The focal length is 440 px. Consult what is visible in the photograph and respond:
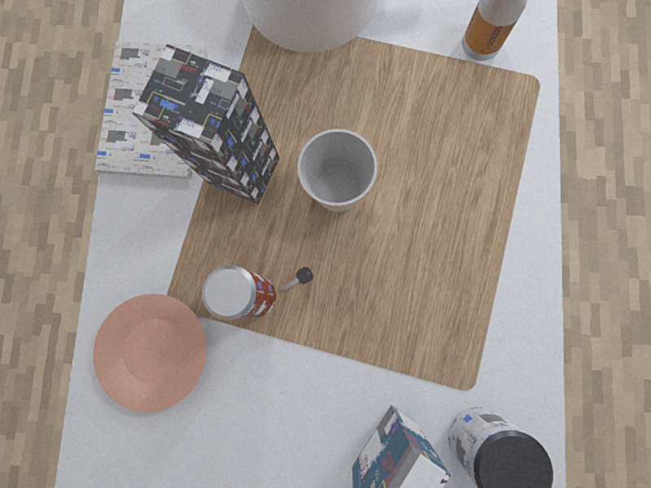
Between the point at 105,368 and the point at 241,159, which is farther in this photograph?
the point at 105,368

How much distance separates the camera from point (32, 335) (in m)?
1.171

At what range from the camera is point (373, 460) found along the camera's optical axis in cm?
44.4

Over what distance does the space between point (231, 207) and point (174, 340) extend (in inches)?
7.17

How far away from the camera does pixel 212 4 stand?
0.618 metres

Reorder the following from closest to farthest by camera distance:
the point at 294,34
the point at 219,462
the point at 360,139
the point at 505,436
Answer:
the point at 505,436, the point at 360,139, the point at 219,462, the point at 294,34

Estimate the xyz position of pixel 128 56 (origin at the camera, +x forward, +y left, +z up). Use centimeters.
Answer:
(59.7, 27.1, 25.7)

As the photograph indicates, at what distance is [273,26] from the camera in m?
0.560

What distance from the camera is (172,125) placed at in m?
0.365

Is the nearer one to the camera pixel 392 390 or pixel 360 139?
pixel 360 139

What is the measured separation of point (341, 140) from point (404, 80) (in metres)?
0.156

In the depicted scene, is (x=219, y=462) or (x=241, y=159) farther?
(x=219, y=462)

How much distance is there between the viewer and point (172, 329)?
54.6cm

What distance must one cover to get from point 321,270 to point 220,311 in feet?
0.555

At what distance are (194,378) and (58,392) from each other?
2.807 feet

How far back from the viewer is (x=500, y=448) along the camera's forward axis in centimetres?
41.2

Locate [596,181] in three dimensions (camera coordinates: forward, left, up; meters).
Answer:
(1.166, -0.725, 0.167)

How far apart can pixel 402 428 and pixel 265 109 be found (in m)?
0.427

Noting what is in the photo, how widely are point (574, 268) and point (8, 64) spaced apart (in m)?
1.708

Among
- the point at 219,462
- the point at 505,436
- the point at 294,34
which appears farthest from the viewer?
the point at 294,34

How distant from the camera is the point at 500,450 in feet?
1.349

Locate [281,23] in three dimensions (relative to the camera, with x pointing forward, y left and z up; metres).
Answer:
(0.546, 0.055, 0.276)

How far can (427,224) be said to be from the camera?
556 mm
